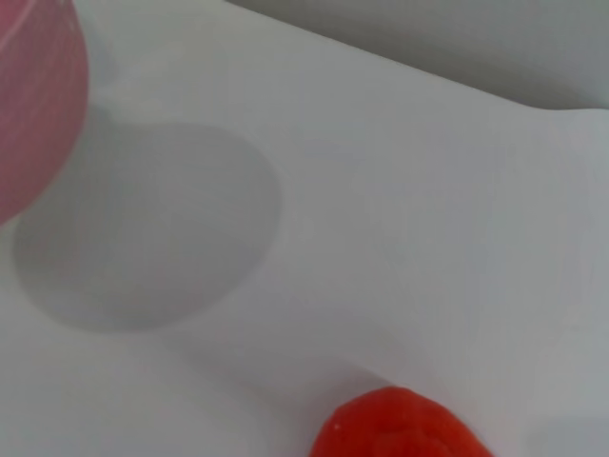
In terms of depth, which comes first from the camera: the point at [245, 338] or the point at [569, 46]?
The point at [245, 338] sits closer.

How far is the point at [84, 315] from where the picture was taken?
Its depth is about 34.4 cm.

Which one is closer up, the point at [496, 156] or the point at [131, 305]?
The nearer one is the point at [131, 305].

What is the distance between the camera and the point at [534, 278]?
Maybe 36.6 cm.

Guess how far the point at [342, 335] is from the lens.
33.9 cm or so.

Measure how far the point at [496, 156] and the point at [84, 315] are from each other.
Straight line: 29.5 cm.

